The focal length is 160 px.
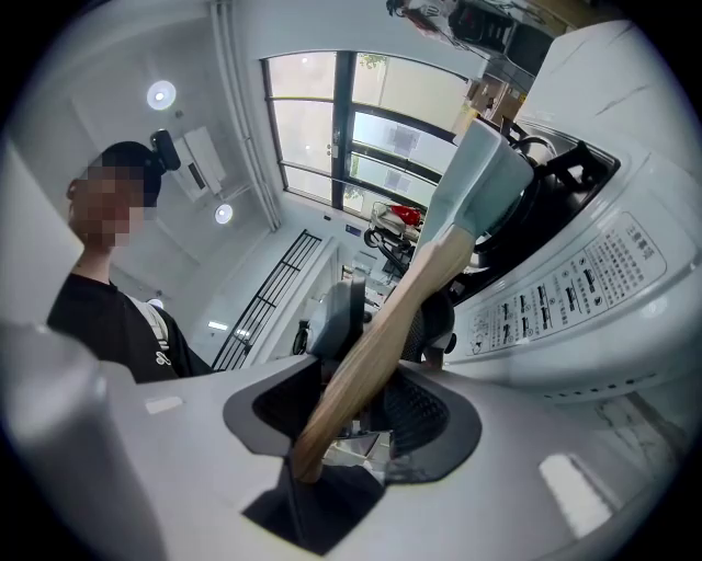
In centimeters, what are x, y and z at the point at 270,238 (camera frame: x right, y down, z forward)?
(-284.6, -135.3, 527.4)

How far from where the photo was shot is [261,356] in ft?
12.062

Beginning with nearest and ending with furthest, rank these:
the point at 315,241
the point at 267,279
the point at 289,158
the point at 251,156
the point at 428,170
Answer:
1. the point at 428,170
2. the point at 251,156
3. the point at 289,158
4. the point at 267,279
5. the point at 315,241

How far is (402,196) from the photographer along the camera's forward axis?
3.341 meters

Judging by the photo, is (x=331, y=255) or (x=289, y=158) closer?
(x=289, y=158)

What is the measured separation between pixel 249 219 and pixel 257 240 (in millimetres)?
993

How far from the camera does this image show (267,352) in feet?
12.257

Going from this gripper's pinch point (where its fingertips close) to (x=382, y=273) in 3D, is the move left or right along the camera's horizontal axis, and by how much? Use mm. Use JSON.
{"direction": "right", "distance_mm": 856}

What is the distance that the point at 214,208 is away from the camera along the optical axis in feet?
12.416

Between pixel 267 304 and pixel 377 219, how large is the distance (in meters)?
3.686

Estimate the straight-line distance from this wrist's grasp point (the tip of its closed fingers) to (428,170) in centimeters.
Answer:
352.9

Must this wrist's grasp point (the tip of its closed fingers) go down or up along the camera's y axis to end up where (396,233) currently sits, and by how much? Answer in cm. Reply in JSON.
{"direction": "up", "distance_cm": 98.8}

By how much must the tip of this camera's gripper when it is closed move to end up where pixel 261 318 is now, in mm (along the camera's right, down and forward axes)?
(-2551, 1092, 4112)

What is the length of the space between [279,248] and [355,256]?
8.394 feet

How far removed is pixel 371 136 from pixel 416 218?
1781 millimetres

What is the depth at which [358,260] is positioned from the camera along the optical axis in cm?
518.0

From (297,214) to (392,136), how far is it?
3516 mm

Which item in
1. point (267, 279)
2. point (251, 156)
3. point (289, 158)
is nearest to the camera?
point (251, 156)

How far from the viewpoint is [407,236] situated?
3.435 metres

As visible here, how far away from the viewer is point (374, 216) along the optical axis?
11.560 feet

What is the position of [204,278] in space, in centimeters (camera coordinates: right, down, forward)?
(-485.2, 4.4, 434.2)

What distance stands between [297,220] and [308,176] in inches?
62.75

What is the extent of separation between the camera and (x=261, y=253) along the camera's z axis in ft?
16.549

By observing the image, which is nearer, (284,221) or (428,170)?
(428,170)

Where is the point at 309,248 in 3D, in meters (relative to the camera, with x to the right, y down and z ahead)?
(-1.399, -0.954, 5.218)

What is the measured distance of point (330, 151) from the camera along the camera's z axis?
3090mm
